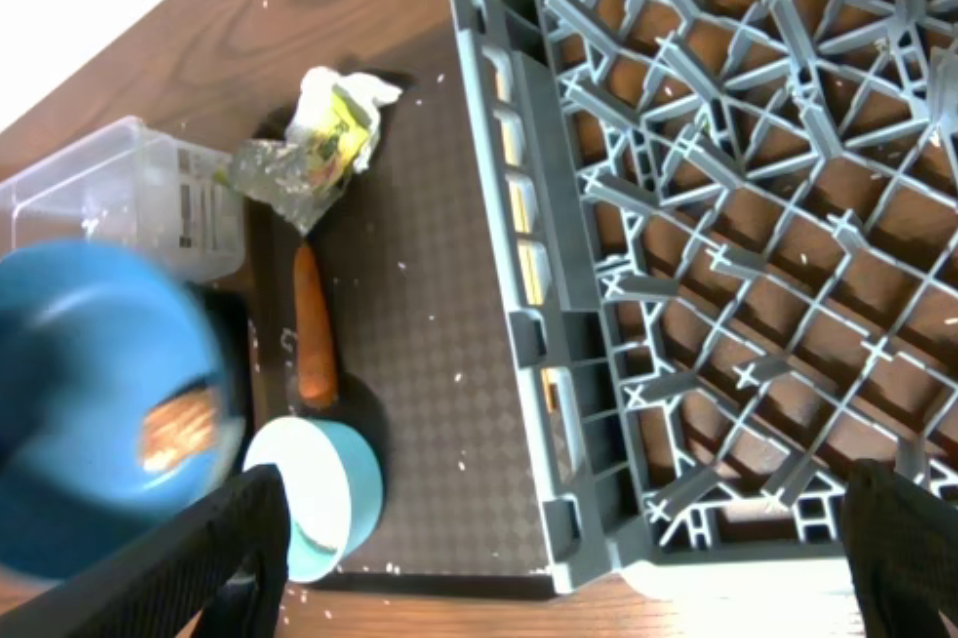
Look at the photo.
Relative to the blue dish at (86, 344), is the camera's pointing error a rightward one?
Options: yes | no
yes

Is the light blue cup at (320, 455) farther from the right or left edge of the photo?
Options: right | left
right

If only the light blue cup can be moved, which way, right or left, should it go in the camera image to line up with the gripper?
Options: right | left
right

